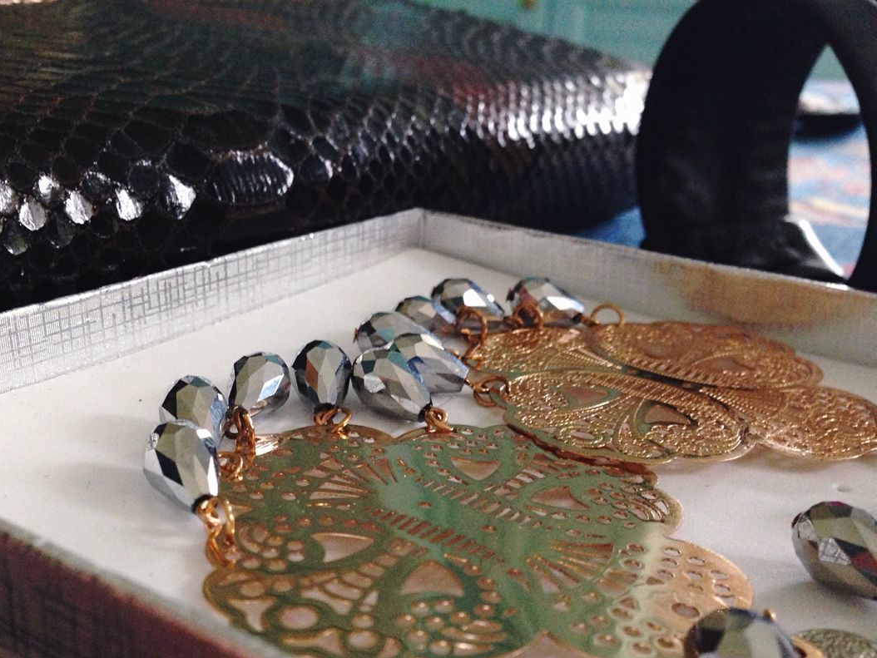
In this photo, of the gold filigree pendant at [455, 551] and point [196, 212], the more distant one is point [196, 212].
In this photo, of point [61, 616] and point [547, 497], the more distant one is point [547, 497].
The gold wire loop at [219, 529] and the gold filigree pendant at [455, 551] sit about 2.0 centimetres from each other.
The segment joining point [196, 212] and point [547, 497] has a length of 6.7 centimetres.
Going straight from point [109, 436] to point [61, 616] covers 3.9 centimetres.
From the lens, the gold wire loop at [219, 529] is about 13.1 centimetres away.
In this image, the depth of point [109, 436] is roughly 15.0 centimetres.
